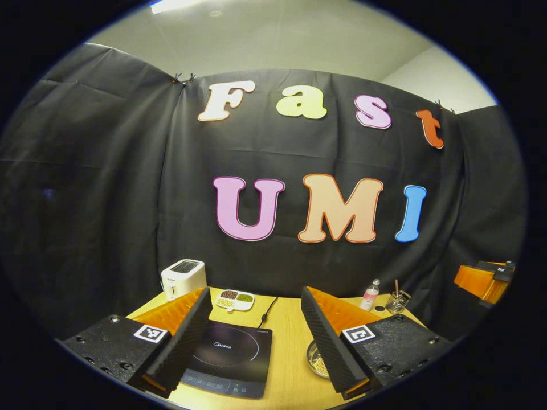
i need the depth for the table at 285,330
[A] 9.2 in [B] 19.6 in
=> B
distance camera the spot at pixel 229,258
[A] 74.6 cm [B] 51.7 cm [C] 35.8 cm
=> A
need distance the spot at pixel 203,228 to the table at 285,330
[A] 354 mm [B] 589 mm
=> B
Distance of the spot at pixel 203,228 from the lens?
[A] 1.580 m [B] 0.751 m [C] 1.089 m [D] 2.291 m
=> B
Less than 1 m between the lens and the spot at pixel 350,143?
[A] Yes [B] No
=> A
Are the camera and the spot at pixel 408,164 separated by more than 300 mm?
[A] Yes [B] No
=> A
